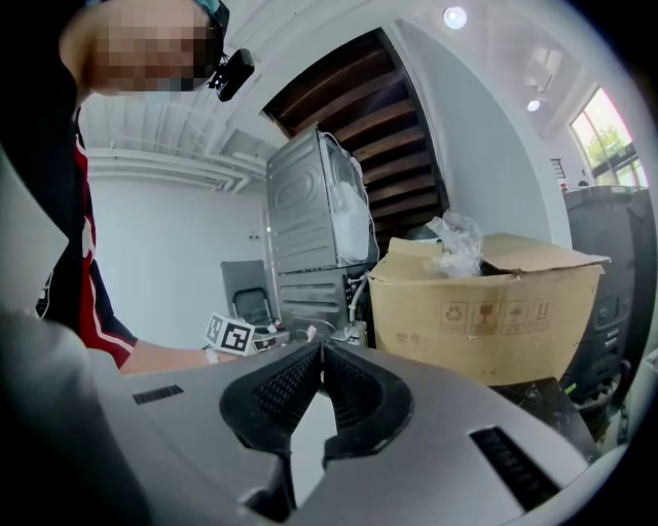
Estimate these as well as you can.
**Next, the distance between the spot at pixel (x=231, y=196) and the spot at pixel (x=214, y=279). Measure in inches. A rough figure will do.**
about 52 inches

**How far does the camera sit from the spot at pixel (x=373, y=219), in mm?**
about 2177 millimetres

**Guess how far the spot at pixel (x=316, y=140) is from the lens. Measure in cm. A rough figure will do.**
about 73 centimetres

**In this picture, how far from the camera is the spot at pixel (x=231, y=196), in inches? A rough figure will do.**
about 84 inches

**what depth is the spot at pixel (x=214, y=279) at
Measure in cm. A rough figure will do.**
about 183 centimetres

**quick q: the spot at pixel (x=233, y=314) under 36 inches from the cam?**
no

